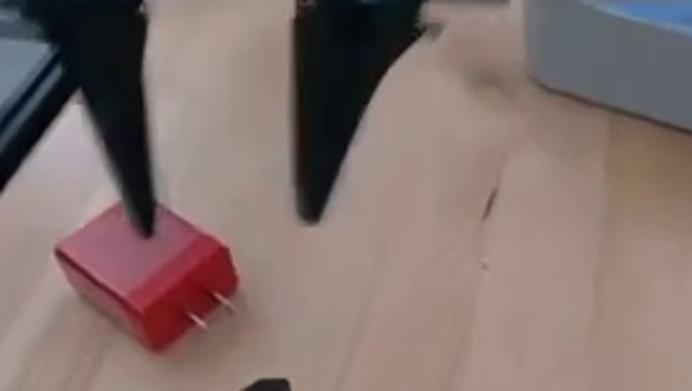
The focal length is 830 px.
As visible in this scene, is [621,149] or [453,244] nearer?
[453,244]

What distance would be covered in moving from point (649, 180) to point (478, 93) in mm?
102

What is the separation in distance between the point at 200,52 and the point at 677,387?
0.32 metres

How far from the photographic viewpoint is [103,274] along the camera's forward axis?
332mm

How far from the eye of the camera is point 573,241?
13.95 inches

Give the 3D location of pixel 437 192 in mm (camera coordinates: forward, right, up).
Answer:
(384, 43, 1)

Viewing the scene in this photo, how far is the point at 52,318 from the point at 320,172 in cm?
14.5

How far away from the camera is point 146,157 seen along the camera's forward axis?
25.7 centimetres

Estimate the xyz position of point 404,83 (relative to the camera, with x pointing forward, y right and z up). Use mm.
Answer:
(445, 32, 58)

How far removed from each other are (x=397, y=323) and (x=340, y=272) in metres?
0.04

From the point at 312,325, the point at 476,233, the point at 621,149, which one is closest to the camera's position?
the point at 312,325

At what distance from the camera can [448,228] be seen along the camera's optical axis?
0.37m

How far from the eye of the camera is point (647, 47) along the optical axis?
1.232ft

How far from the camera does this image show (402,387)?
31.0 centimetres

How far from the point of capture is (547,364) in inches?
12.21

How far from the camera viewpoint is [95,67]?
0.24m

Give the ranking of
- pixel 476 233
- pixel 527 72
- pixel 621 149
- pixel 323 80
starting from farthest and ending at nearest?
pixel 527 72 → pixel 621 149 → pixel 476 233 → pixel 323 80

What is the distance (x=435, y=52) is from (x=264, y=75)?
0.307 feet

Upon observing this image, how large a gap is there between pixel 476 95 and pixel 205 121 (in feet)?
0.46

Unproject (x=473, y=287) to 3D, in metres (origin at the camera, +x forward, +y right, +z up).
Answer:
(0.341, 0.054, -0.038)

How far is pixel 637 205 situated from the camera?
1.199ft

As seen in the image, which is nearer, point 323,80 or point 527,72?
point 323,80

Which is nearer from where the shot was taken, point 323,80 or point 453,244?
point 323,80
